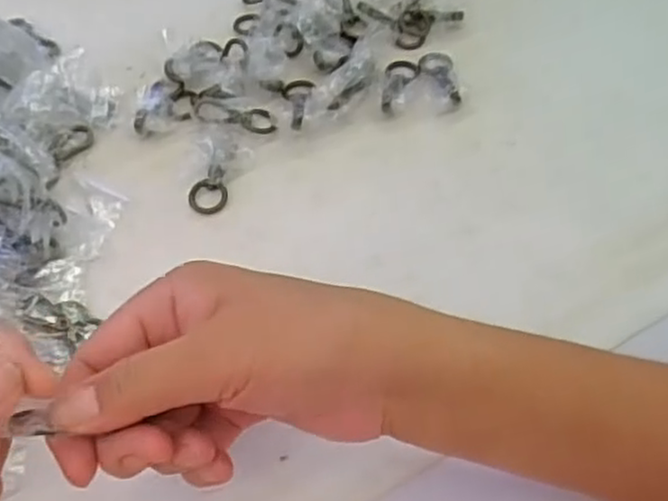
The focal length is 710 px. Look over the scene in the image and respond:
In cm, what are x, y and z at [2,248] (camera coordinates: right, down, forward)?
(-17.6, -0.1, 37.8)

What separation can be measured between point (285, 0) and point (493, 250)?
0.225 m

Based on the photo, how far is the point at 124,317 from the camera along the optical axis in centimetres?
27.9

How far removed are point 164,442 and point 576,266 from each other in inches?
9.67

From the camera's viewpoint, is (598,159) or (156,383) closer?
(156,383)

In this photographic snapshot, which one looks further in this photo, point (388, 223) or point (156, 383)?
point (388, 223)

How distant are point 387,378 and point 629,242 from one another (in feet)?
0.698

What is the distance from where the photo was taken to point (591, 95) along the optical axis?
462 millimetres

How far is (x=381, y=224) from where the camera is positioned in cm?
41.3

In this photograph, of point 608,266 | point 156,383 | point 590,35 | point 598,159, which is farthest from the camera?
point 590,35

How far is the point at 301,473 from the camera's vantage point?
338 mm

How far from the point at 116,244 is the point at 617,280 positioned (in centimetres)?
28.2

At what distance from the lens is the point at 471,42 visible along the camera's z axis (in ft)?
1.567

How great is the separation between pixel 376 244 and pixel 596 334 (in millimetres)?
127

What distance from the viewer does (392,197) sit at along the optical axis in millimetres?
420

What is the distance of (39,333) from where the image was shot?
366 millimetres

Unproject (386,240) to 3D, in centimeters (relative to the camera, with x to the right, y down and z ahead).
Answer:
(3.0, -0.6, 40.8)

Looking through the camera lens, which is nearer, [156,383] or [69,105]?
[156,383]

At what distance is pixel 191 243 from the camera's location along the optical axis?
0.406 metres

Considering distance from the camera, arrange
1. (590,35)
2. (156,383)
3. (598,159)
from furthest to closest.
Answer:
(590,35)
(598,159)
(156,383)

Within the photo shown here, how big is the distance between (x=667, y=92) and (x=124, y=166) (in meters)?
0.349

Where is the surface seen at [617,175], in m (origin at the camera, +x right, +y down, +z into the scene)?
(0.170, -0.045, 0.428)

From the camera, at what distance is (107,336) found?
278 mm
